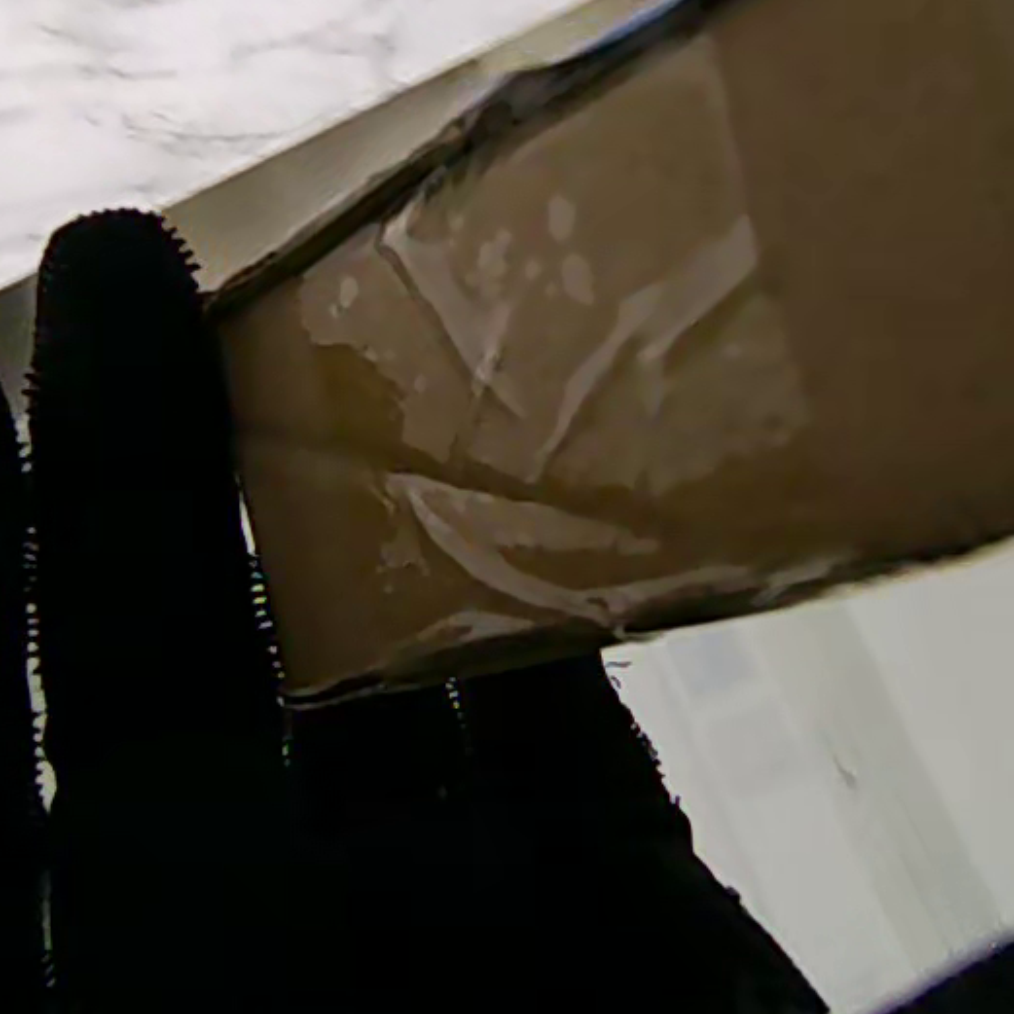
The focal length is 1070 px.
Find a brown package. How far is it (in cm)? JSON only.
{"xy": [711, 355], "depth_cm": 7.6}
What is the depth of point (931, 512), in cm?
7.1
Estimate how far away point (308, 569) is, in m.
0.100
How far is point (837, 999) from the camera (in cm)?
56.3
